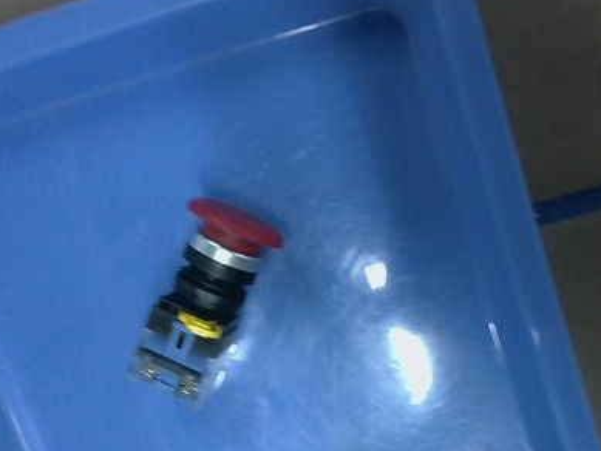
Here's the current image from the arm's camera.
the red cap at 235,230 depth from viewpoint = 0.264 m.
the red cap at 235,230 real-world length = 0.032 m.
